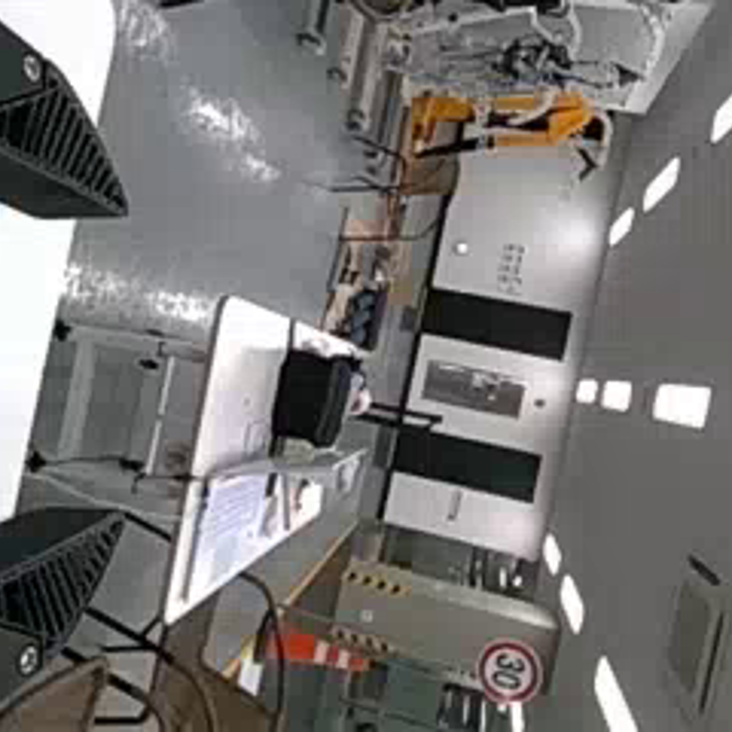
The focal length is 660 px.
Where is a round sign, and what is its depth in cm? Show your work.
Position in the image: (510, 666)
Endpoints: (480, 672), (541, 672)
Apparent size = 541 - 480 = 61 px
Real size ≈ 44.8 cm
Distance from the camera = focal length × real size / apparent size = 660 × 44.8 / 61 = 484.7 cm
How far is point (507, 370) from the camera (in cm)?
934.2
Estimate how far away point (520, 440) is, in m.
9.331
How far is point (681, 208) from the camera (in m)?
5.979
